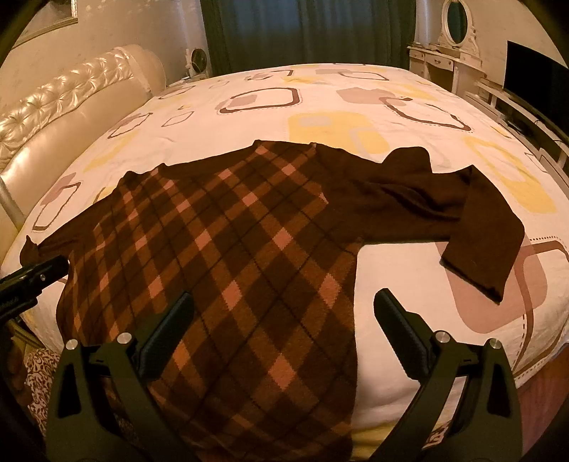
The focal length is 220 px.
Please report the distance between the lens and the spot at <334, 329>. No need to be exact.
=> Its depth is about 144 millimetres.
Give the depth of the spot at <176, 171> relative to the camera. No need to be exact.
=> Estimated at 325 millimetres.
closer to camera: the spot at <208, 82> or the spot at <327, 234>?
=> The spot at <327, 234> is nearer.
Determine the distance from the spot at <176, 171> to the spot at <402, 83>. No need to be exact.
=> The distance is about 922 millimetres.
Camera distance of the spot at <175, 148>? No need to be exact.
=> The depth is 416 millimetres.
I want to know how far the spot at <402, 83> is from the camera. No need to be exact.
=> Looks like 673 millimetres.
